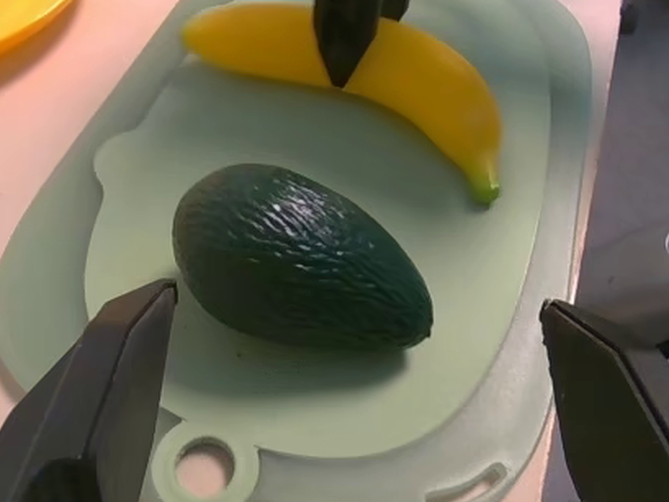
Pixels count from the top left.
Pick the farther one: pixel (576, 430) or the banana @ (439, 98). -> the banana @ (439, 98)
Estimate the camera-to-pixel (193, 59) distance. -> 0.318m
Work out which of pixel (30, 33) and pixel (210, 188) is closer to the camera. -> pixel (210, 188)
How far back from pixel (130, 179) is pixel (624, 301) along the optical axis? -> 0.210m
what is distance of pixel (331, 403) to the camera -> 0.220m
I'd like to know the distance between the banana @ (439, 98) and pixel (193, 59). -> 0.123m
